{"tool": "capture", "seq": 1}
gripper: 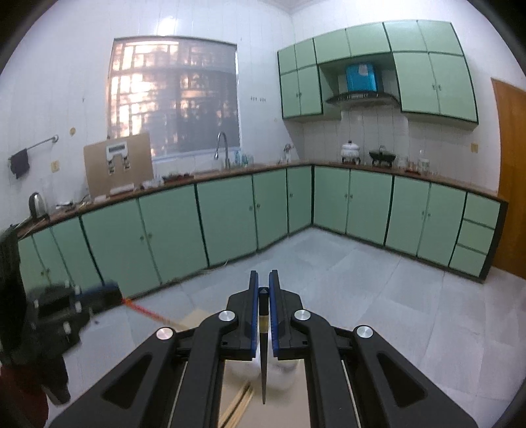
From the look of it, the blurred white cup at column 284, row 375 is 0.3m from the camera.
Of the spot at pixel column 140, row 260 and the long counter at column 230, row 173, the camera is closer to the spot at pixel column 140, row 260.
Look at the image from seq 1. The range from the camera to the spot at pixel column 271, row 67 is 2.1m.
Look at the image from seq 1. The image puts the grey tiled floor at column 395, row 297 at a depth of 1.2m.
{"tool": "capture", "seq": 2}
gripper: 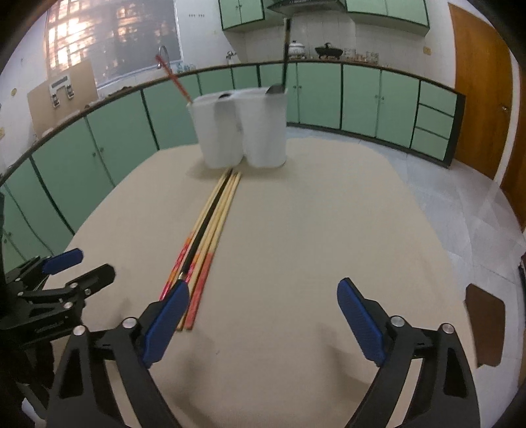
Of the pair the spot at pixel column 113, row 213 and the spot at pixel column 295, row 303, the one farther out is the spot at pixel column 113, row 213.
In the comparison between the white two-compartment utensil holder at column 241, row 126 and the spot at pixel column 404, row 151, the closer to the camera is the white two-compartment utensil holder at column 241, row 126.
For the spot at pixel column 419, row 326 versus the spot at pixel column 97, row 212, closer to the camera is the spot at pixel column 419, row 326.
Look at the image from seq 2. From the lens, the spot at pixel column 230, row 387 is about 0.1m away.
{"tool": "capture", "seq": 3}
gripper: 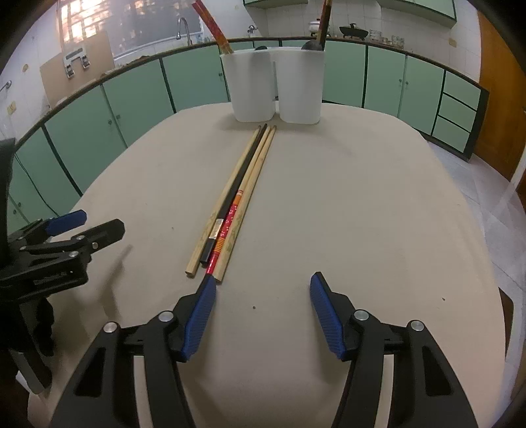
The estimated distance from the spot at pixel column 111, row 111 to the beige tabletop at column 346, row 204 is 1.4m.
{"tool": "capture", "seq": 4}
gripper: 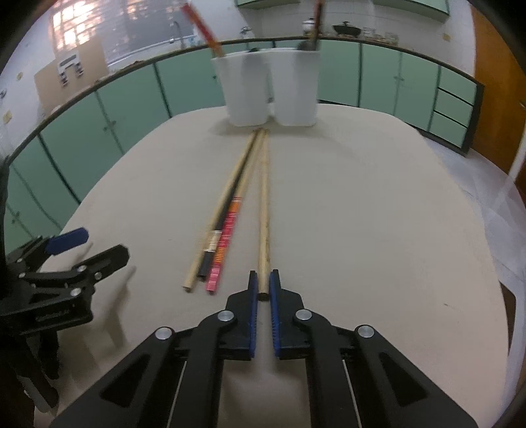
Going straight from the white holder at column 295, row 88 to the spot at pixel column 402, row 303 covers 0.3m.
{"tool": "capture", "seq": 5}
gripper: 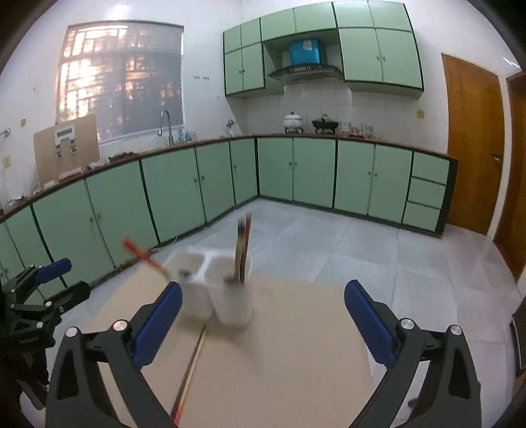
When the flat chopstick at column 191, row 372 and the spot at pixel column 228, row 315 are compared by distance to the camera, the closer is the flat chopstick at column 191, row 372.
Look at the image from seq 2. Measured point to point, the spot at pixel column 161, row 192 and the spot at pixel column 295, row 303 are 0.3m apart.
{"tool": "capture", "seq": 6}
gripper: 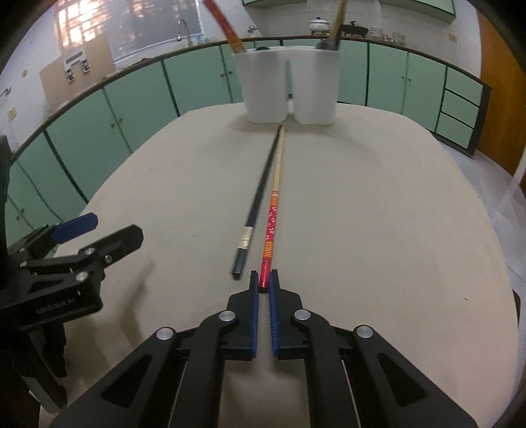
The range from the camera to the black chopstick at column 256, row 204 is 0.2m.
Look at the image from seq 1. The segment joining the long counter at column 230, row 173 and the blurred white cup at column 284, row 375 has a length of 1.5m.
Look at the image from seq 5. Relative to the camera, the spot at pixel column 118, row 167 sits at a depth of 1.1m.
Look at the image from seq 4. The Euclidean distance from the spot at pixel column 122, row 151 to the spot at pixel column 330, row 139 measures 1.3m.
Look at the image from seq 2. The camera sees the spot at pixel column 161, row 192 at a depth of 0.3m.
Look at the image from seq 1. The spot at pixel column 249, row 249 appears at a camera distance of 1.8m.
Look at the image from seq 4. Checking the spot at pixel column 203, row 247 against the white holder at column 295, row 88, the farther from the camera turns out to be the white holder at column 295, row 88.
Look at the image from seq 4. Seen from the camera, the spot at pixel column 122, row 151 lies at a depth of 1.0m.
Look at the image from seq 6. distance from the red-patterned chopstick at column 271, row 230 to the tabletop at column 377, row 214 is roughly 0.1m
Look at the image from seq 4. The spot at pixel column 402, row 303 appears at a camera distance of 0.1m.
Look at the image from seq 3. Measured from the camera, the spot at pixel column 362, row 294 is 0.1m away.
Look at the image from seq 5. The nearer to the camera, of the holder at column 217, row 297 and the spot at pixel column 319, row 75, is the holder at column 217, row 297.
